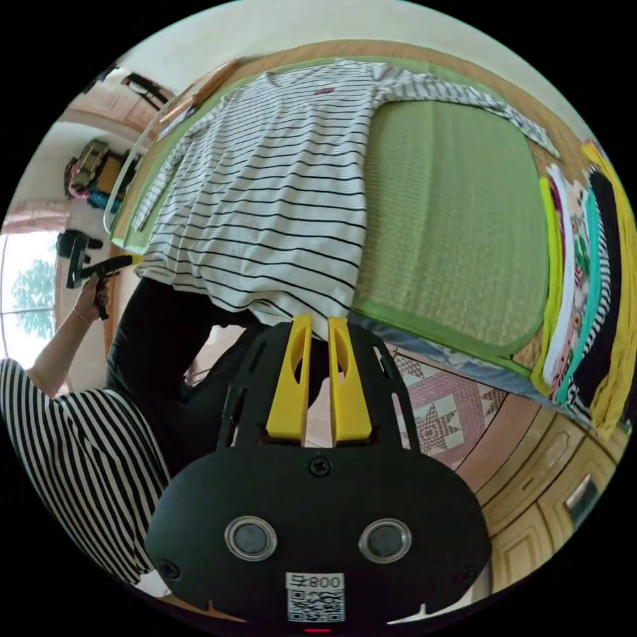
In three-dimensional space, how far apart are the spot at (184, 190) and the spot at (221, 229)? ~0.376 m
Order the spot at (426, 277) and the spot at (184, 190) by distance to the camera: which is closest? the spot at (426, 277)
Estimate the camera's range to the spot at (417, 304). ~0.298 m
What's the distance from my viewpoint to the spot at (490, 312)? ~0.259 m
